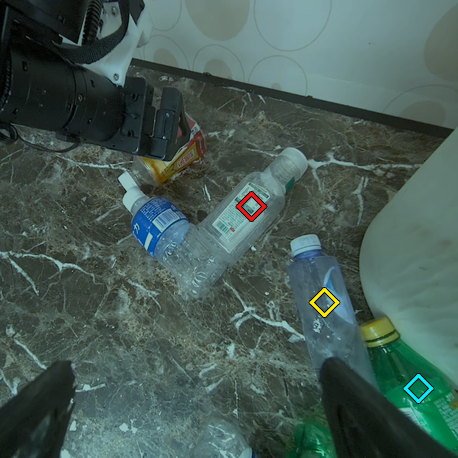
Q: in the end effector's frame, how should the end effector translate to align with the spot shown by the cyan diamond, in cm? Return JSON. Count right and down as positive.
{"right_cm": 19.7, "down_cm": 13.3}
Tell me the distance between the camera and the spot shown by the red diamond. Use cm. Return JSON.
{"answer_cm": 30.0}
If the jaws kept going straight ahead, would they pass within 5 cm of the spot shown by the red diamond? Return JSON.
{"answer": false}
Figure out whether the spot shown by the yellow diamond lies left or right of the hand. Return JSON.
{"answer": "right"}
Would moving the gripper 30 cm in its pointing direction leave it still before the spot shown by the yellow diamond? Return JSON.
{"answer": false}
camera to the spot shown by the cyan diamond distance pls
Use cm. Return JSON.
{"answer_cm": 22.6}
